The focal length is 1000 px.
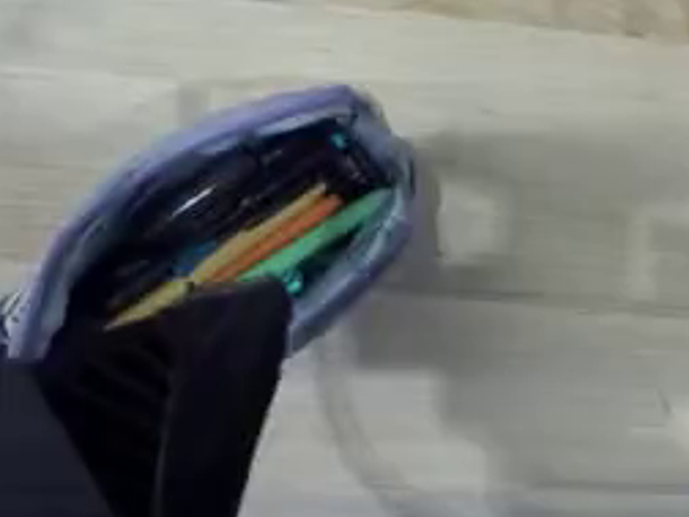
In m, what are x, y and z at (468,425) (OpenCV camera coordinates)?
(0.061, 0.082, 0.489)

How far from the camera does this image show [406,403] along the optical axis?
49.0cm

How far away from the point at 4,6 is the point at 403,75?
0.612 ft

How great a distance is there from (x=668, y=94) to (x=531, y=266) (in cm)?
11.0

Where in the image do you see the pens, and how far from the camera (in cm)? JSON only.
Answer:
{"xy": [263, 247], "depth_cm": 45.7}

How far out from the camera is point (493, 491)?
489mm

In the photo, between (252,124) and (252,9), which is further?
(252,9)

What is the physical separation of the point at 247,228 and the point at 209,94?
0.252 ft

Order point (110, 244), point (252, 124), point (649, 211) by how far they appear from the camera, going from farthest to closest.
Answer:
1. point (649, 211)
2. point (110, 244)
3. point (252, 124)

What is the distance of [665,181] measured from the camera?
478mm

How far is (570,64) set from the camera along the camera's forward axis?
1.570ft

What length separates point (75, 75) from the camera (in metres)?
0.494

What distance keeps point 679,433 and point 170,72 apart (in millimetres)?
303

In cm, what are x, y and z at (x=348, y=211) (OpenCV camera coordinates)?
(0.3, -2.1, 45.8)

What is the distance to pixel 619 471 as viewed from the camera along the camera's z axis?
0.485 metres

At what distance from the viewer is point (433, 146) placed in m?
0.484

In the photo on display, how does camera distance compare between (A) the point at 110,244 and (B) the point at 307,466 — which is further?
(B) the point at 307,466

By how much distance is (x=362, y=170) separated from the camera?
0.456m
